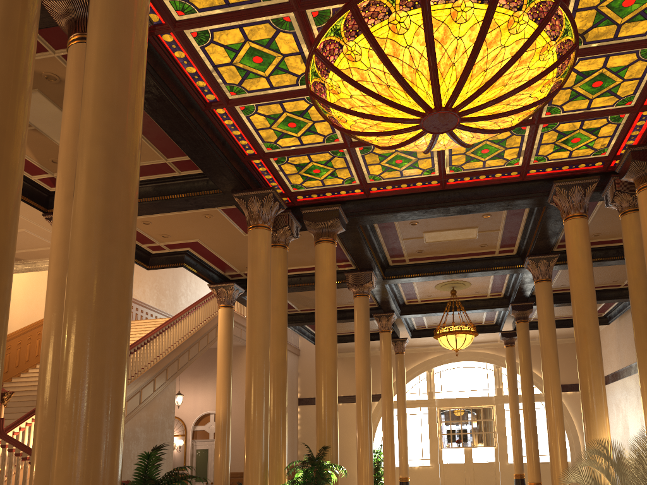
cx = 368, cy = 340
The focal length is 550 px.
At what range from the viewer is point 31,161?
7742 mm

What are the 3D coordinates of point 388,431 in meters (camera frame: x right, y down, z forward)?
(0.67, 2.58, 15.64)

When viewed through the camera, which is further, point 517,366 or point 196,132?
point 517,366

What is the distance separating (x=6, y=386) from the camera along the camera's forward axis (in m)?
13.2

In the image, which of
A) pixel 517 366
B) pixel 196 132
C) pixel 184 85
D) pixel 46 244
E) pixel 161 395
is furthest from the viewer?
pixel 517 366

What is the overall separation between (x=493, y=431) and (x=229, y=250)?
51.6 feet

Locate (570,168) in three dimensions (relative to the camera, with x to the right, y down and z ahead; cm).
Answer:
(312, -267, 853)

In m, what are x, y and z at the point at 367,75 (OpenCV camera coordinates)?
(-0.03, -2.72, 5.63)

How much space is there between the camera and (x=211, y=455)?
19.1 meters

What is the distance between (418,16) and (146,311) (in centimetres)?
1736

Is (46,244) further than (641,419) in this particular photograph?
No

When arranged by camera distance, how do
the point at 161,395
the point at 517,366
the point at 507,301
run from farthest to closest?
the point at 517,366, the point at 507,301, the point at 161,395

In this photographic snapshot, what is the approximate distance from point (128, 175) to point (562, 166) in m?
6.90

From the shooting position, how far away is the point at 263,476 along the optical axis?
7.60m

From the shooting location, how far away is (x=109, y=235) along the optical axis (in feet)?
10.2

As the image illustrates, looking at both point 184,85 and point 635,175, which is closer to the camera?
point 184,85

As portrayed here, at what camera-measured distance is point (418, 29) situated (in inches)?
202

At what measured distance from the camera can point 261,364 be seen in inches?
310

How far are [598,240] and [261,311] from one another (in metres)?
7.61

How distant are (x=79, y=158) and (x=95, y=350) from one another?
1.16 meters

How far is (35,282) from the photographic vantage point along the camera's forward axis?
14.8 m

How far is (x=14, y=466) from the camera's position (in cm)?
943

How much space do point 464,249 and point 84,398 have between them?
10.1 meters
